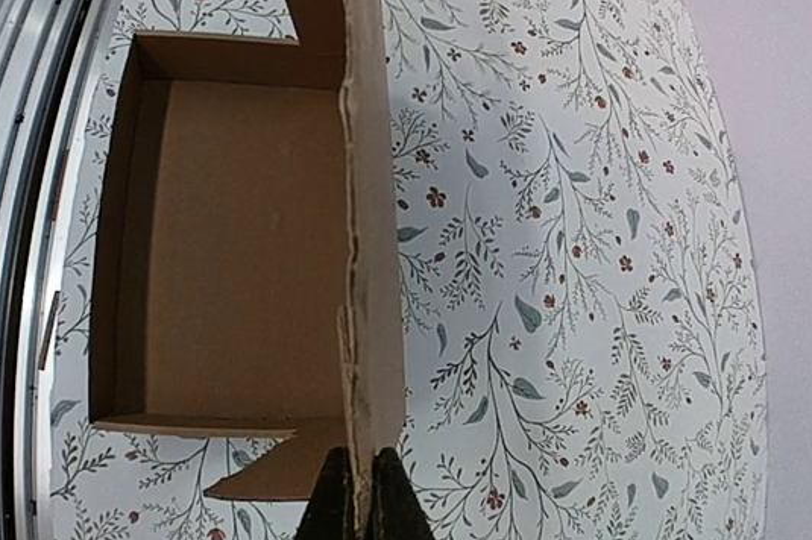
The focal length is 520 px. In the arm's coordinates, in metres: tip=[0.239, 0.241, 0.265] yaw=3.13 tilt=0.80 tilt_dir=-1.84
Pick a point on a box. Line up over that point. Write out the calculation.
Box: at (248, 307)
Going straight down, the gripper lands at: (265, 403)
Offset right in the picture ≈ -0.012 m
Offset up in the picture ≈ 0.066 m
Picture right, in the arm's axes = (cos(yaw), sin(yaw)) = (cos(3.13), sin(3.13)) = (-1.000, 0.012)
Picture up, in the arm's axes = (-sin(yaw), cos(yaw)) = (-0.012, -1.000)
Move = offset right × picture right + offset up × picture up = -0.012 × (-1.000, 0.012) + 0.066 × (-0.012, -1.000) = (0.011, -0.066) m
Target = tip + move = (0.239, 0.241) + (0.011, -0.066) = (0.250, 0.175) m
Length of the move = √(0.011² + (-0.066)²) = 0.067 m
Lined up before moving (within 0.02 m)? 0.067 ≥ 0.02, so no
